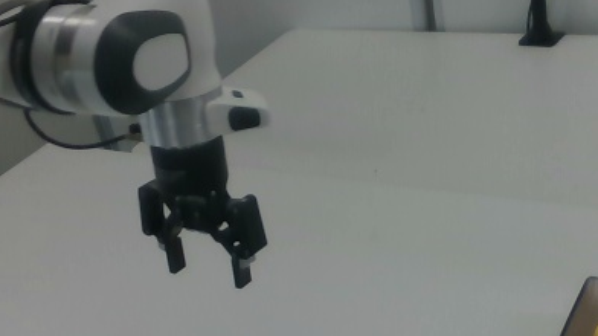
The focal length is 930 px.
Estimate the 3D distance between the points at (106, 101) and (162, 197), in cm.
20.7
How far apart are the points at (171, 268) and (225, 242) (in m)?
0.10
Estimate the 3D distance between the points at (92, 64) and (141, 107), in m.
0.06
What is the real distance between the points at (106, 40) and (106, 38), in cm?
0.1
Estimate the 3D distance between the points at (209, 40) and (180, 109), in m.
0.07
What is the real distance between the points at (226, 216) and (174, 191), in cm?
6.5
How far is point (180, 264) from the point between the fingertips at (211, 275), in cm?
4.4
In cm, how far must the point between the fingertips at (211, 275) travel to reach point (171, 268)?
4.8
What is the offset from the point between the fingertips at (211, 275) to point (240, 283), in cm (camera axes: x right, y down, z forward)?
3.6, 0.6, -3.4
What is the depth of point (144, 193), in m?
0.99
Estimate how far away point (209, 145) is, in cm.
93.1
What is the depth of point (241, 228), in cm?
94.2
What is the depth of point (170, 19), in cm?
83.1
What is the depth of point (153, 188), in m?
1.00
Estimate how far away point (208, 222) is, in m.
0.96
